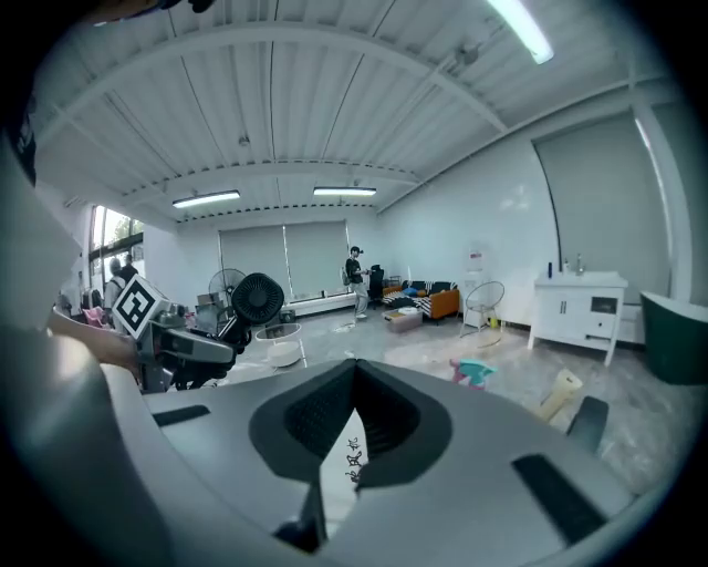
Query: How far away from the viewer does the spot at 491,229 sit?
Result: 1.98 m.
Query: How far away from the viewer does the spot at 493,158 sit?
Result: 1.65 m.
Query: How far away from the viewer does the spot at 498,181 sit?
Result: 1.71 m.
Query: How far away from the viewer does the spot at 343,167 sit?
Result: 2.40 m.
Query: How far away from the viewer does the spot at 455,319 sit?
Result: 2.62 m.
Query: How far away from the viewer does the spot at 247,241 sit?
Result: 3.75 m.
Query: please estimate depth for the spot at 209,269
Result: 3.39 m.
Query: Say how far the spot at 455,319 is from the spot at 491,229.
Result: 1.57 m.
